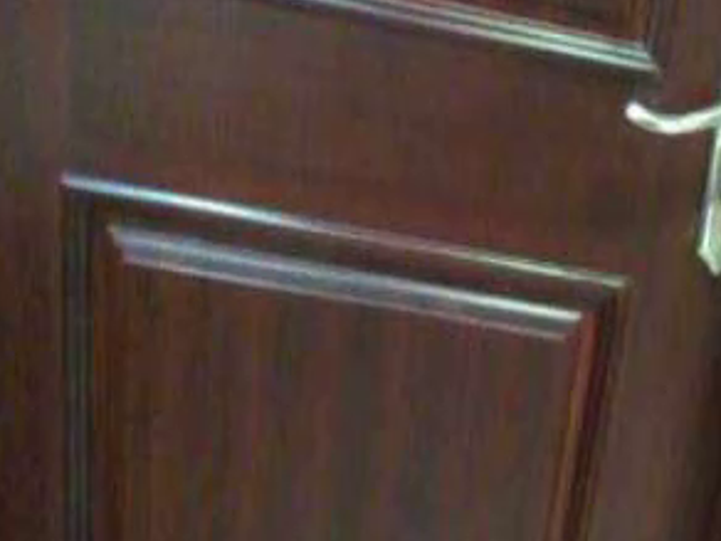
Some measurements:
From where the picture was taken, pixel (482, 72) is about 25.1 inches away.
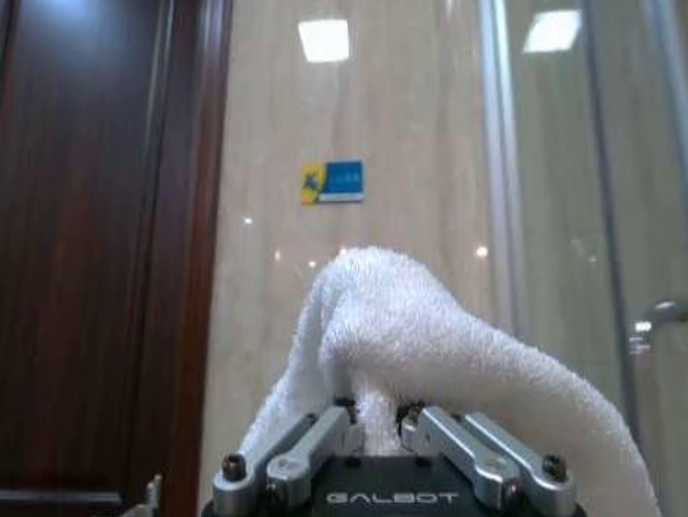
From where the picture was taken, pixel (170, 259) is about 41.4 inches away.
